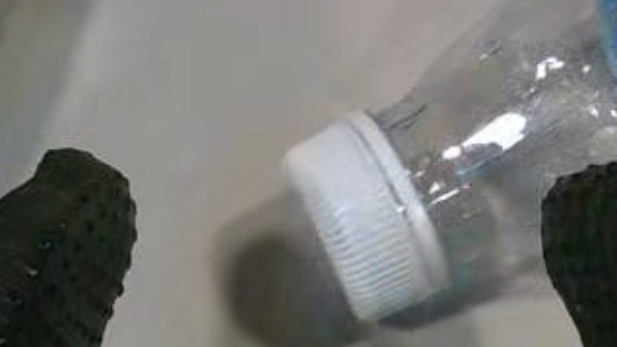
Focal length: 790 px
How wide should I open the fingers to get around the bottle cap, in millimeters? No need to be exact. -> Around 17 millimetres across.
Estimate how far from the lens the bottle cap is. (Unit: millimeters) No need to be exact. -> Around 128 millimetres.
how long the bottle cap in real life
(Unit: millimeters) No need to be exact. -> 33 millimetres or so.
